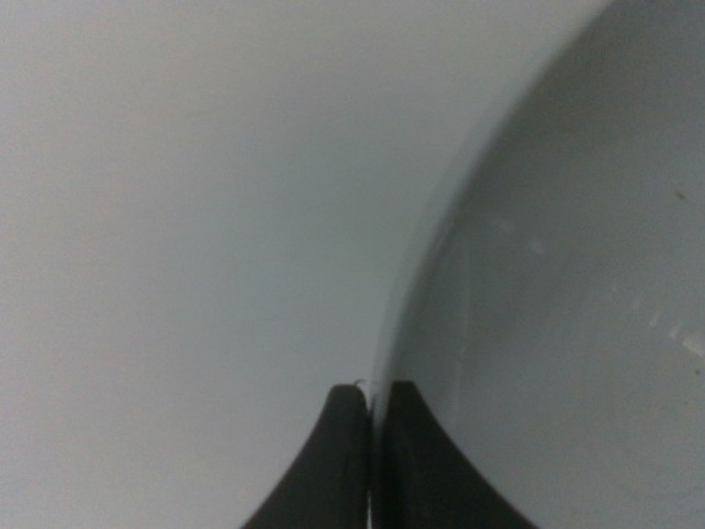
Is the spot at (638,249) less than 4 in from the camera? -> no
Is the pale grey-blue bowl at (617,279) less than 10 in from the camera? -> yes
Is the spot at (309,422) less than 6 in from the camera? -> no
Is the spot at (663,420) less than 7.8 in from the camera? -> yes
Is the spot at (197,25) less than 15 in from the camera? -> yes
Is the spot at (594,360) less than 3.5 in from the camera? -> no
